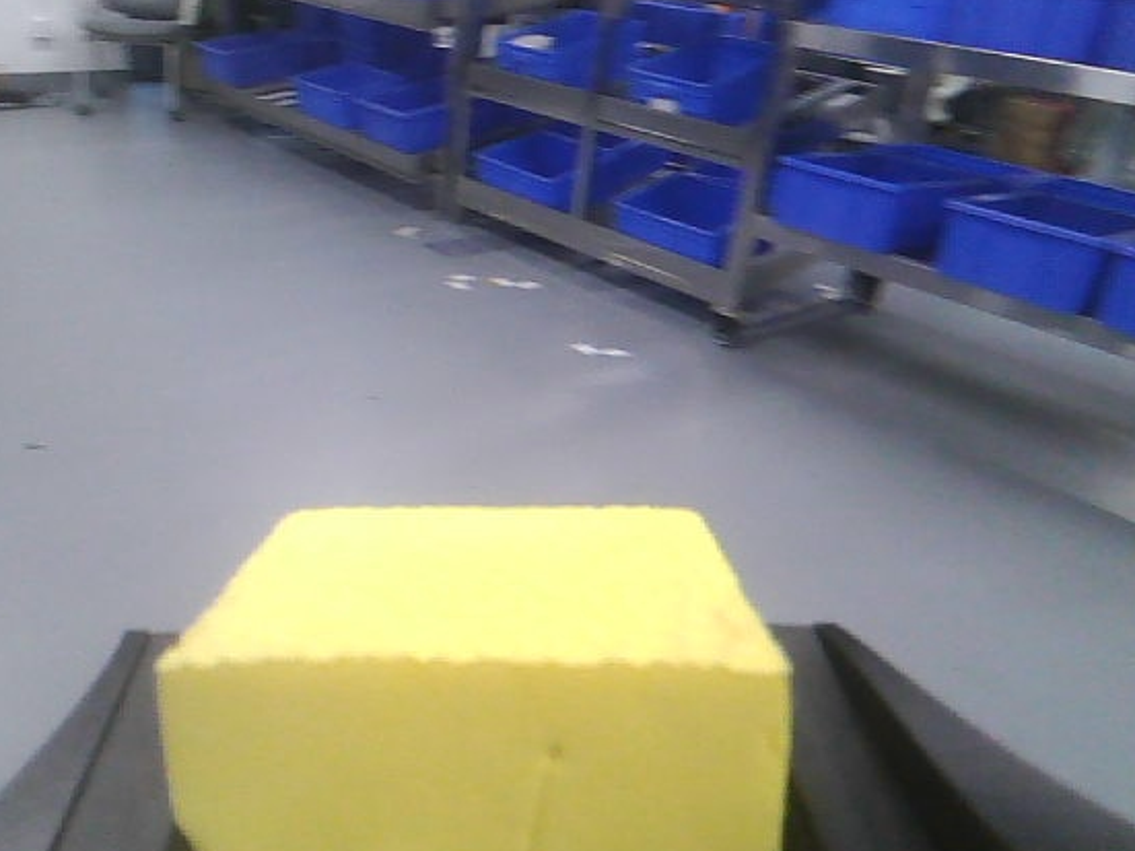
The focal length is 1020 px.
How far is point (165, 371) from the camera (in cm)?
239.8
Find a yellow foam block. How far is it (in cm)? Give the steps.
Pixel: (483, 701)
Opposite edges: (161, 727), (789, 727)
Span in pixels = 789 − 161 = 628 px
Real span ≈ 5.1 cm
Distance = focal length × real span / span in pixels = 1020 × 5.1 / 628 = 8.3 cm
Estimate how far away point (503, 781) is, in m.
0.082
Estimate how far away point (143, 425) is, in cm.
214.9
